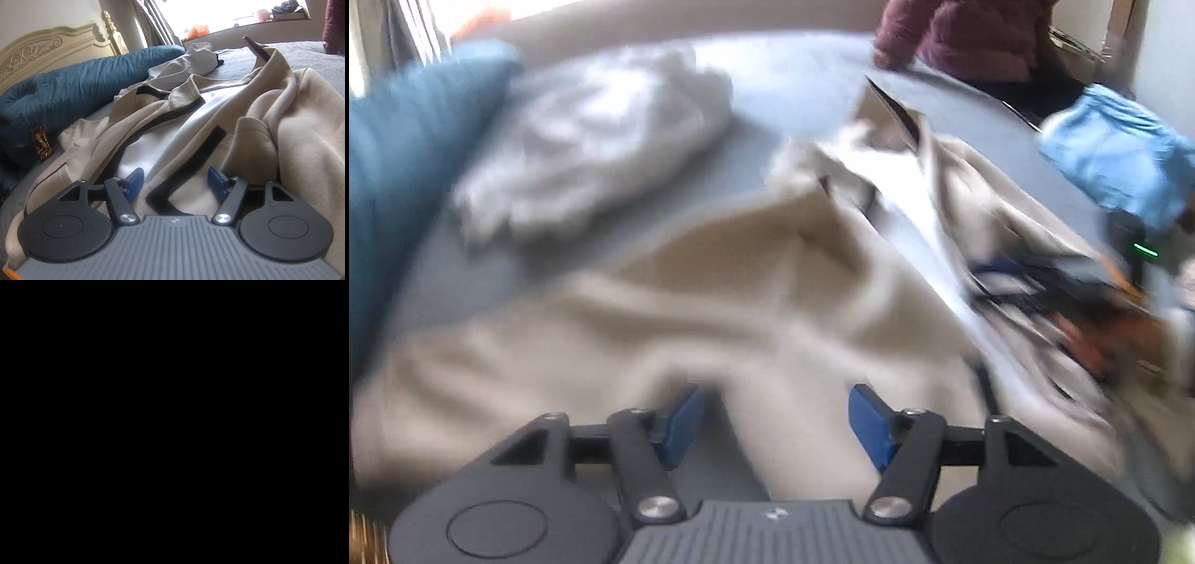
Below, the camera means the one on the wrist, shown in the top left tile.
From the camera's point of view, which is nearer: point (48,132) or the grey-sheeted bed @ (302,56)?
grey-sheeted bed @ (302,56)
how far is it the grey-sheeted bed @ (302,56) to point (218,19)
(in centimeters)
152.4
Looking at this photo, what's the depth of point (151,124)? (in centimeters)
22.9
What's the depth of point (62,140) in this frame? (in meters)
0.494
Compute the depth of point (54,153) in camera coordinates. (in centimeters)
47.5
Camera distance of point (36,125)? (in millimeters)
495
